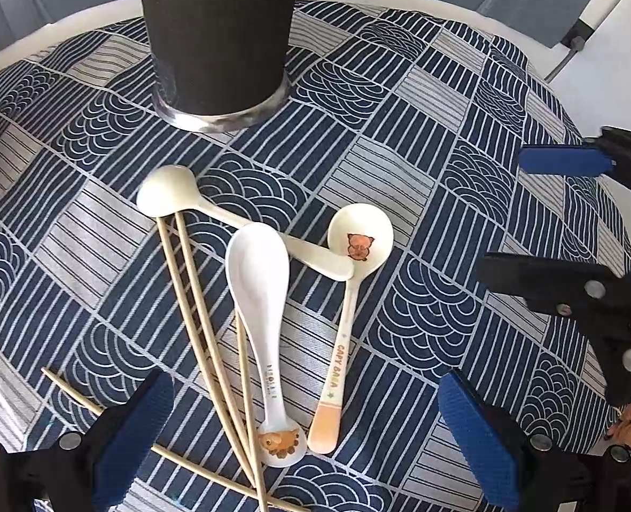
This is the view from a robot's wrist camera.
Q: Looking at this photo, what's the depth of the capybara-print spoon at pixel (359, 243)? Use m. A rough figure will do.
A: 0.22
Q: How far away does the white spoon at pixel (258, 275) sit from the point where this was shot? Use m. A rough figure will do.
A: 0.18
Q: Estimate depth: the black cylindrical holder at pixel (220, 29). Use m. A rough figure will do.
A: 0.15
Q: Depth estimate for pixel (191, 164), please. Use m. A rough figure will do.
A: 0.22
